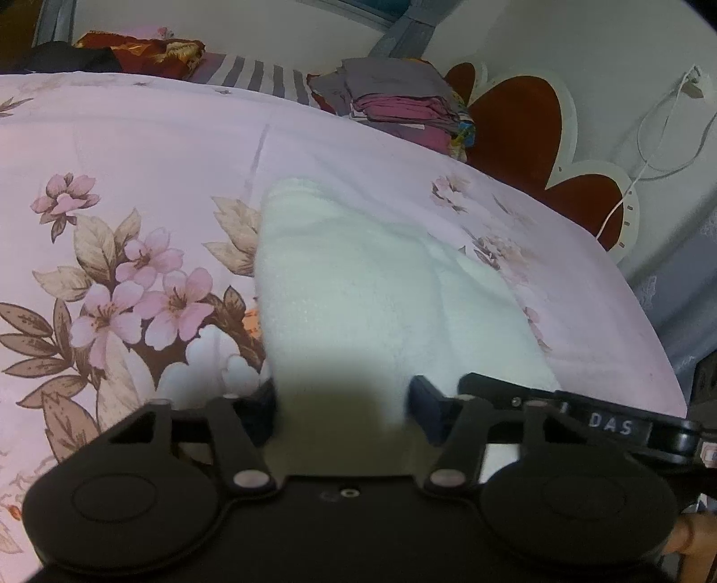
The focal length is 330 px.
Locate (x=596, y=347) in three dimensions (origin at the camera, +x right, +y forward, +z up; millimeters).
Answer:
(335, 347, -59)

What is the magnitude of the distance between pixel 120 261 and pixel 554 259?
538mm

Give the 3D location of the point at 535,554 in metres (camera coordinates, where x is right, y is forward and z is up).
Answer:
(0.030, 0.034, -0.040)

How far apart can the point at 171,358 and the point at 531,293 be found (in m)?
0.35

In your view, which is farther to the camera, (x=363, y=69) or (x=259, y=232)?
(x=363, y=69)

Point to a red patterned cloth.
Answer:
(148, 49)

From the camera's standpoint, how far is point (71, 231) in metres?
0.14

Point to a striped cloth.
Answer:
(260, 78)

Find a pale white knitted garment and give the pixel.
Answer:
[358,287]

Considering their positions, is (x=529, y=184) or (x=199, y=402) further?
(x=529, y=184)

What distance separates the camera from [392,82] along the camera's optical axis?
1.09 m

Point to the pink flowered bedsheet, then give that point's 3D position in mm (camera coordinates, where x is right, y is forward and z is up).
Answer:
(134,148), at (-162, 189, 117)

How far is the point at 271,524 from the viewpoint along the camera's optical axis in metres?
0.05

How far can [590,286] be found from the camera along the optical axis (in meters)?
0.47

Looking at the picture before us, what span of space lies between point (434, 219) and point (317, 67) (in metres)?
1.54

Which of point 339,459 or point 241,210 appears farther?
point 241,210

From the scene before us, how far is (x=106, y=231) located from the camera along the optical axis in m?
0.15

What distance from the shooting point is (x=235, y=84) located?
0.95 meters

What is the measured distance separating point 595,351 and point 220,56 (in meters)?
1.69

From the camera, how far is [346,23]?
3.912 feet

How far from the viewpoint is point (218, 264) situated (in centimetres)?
17.1

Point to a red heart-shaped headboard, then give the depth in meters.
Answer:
[529,134], 1.001 meters
